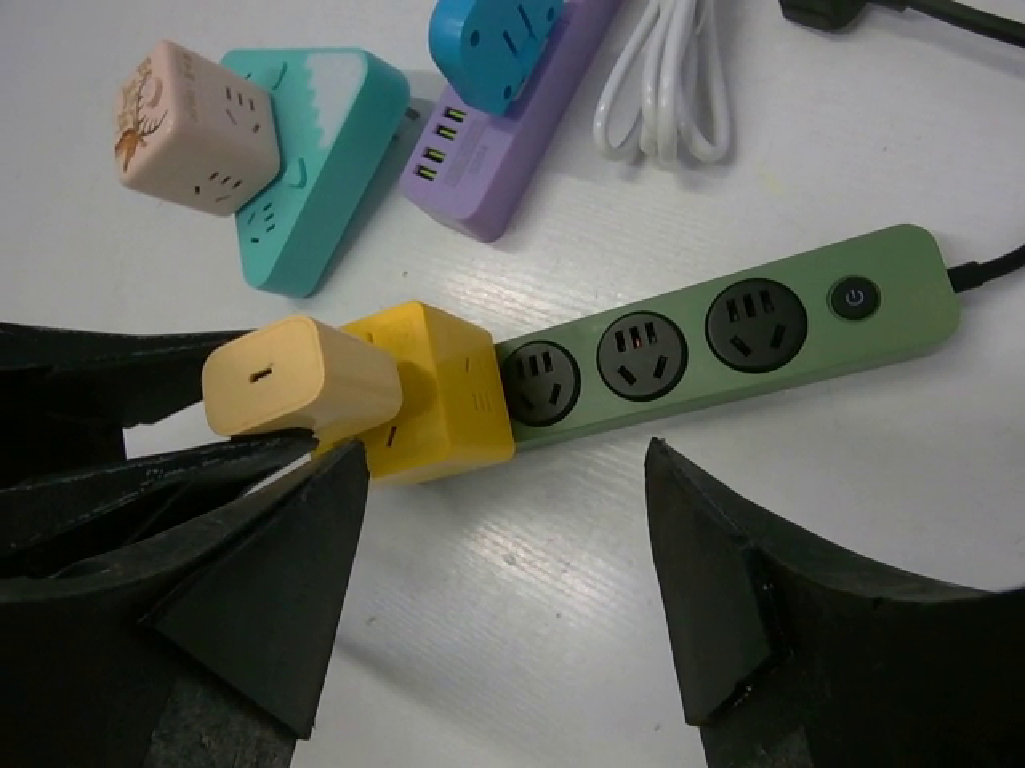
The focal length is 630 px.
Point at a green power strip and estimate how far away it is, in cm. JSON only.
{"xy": [862, 303], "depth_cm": 22.5}
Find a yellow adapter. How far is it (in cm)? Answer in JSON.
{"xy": [297, 372], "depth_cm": 17.2}
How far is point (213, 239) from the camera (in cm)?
39.4
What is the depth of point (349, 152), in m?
0.316
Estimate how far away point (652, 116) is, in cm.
25.6
